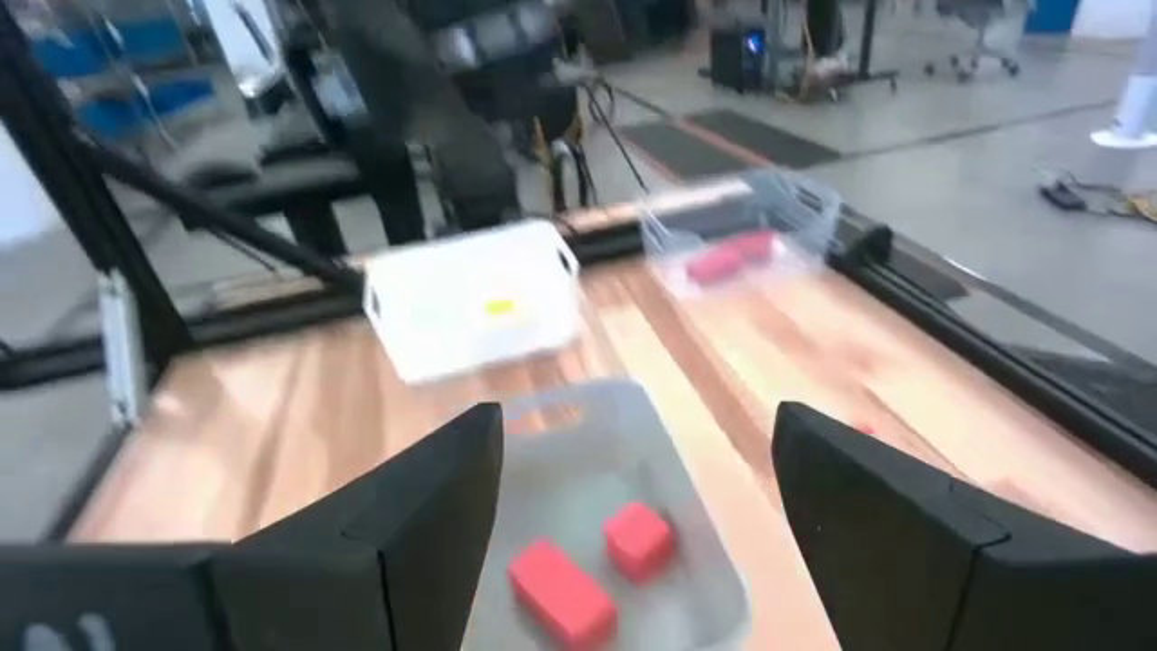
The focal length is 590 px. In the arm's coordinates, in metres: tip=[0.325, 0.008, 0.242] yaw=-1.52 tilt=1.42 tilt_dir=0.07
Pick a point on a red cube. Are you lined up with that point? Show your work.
Red cube: pixel (640, 536)
Spot straight below the gripper: below the picture
Error right in the picture ≈ -0.008 m
Error up in the picture ≈ 0.155 m
Picture right, in the arm's axes = (cos(yaw), sin(yaw)) = (cos(-1.52), sin(-1.52)) = (0.051, -0.999)
Picture up, in the arm's axes = (-sin(yaw), cos(yaw)) = (0.999, 0.051)
Move = error right * picture right + error up * picture up = -0.008 * (0.051, -0.999) + 0.155 * (0.999, 0.051) = (0.154, 0.016) m
Goal = tip + move = (0.325, 0.008) + (0.154, 0.016) = (0.479, 0.024) m
Length of the move = sqrt(0.154^2 + 0.016^2) = 0.155 m
Lined up (within 0.02 m)? 0.155 >= 0.02, so no
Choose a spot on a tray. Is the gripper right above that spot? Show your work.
Tray: pixel (597, 463)
Spot straight below the gripper: below the picture
Error right in the picture ≈ -0.034 m
Error up in the picture ≈ 0.234 m
Picture right, in the arm's axes = (cos(yaw), sin(yaw)) = (cos(-1.52), sin(-1.52)) = (0.051, -0.999)
Picture up, in the arm's axes = (-sin(yaw), cos(yaw)) = (0.999, 0.051)
Move = error right * picture right + error up * picture up = -0.034 * (0.051, -0.999) + 0.234 * (0.999, 0.051) = (0.232, 0.046) m
Goal = tip + move = (0.325, 0.008) + (0.232, 0.046) = (0.557, 0.054) m
Length of the move = sqrt(0.232^2 + 0.046^2) = 0.237 m
Lined up (within 0.02 m)? 0.237 >= 0.02, so no
